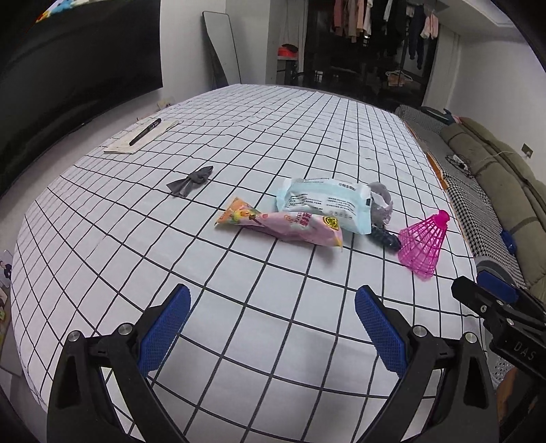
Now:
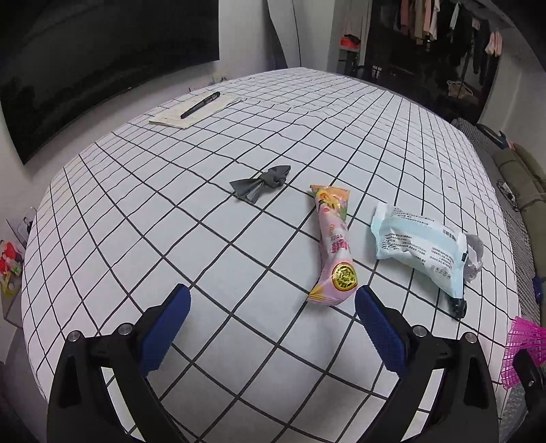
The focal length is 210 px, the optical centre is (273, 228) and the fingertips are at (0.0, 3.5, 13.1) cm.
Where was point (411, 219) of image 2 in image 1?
[308, 182]
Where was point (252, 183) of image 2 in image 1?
[182, 182]
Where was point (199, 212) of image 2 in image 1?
[146, 210]
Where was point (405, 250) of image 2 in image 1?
[303, 204]
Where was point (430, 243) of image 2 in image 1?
[325, 195]
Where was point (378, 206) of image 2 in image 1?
[284, 181]
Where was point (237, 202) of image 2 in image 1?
[173, 198]
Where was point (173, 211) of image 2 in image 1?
[128, 213]
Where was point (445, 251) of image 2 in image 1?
[342, 199]
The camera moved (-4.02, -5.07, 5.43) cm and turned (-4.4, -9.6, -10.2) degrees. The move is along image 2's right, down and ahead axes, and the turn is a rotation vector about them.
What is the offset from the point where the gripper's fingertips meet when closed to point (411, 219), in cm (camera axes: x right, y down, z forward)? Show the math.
Same point in image 1: (308, 182)
Lens distortion: too large to triangulate
Depth ~ 16.4 cm
Right of the camera ~ 12.9 cm
Down from the camera ~ -0.8 cm
Offset = (right, down, depth) - fingertips = (12.9, -0.8, 16.4) - (0.0, 3.5, 13.1) = (12.9, -4.3, 3.3) cm
Would closing now pinch that exact spot? no
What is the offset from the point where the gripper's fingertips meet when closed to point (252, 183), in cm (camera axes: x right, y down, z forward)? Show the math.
Same point in image 1: (182, 182)
Lens distortion: too large to triangulate
Depth ~ 20.8 cm
Right of the camera = (x - centre x) * depth / focal length = (252 - 273) * 20.8 / 210 = -2.1 cm
Down from the camera = (y - centre y) * depth / focal length = (183 - 228) * 20.8 / 210 = -4.5 cm
Offset = (right, down, depth) - fingertips = (-2.1, -4.5, 20.8) - (0.0, 3.5, 13.1) = (-2.1, -8.0, 7.7) cm
Would closing now pinch that exact spot? no
